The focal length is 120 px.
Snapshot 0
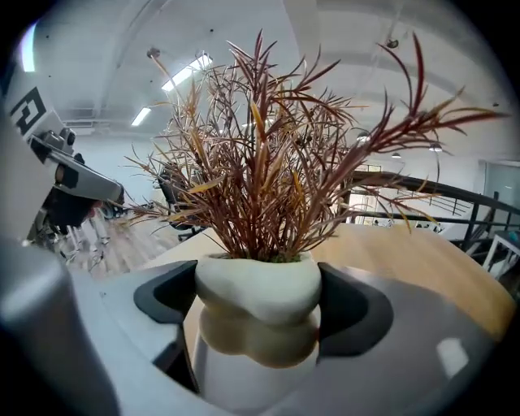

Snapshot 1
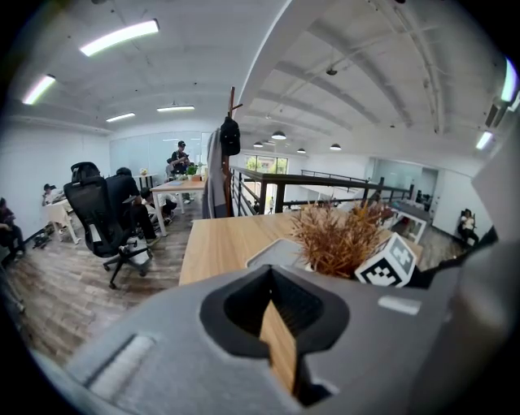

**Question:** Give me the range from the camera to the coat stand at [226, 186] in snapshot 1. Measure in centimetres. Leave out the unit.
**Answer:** 98.3

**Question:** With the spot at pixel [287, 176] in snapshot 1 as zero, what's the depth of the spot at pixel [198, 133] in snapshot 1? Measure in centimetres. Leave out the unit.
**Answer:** 304.2

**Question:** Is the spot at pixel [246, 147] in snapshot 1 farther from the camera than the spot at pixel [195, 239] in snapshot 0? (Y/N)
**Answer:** Y

